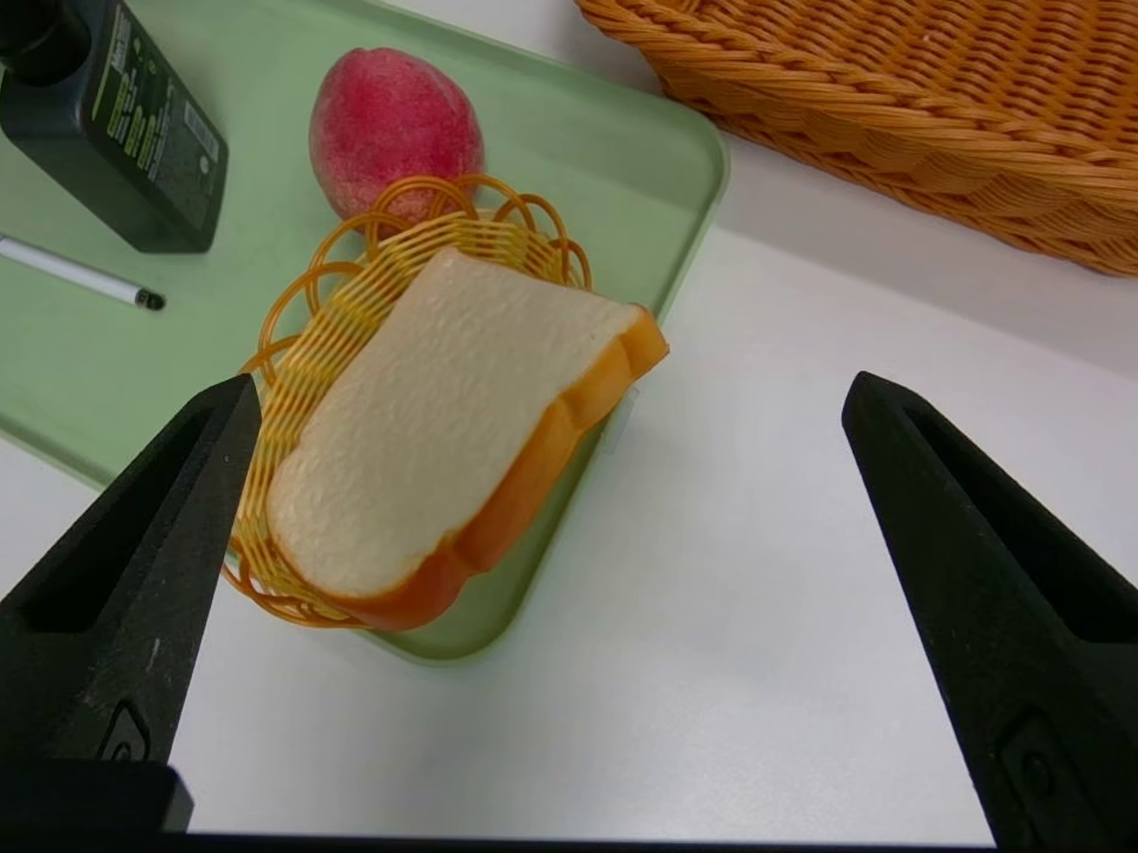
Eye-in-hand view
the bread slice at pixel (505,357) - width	12.7 cm.
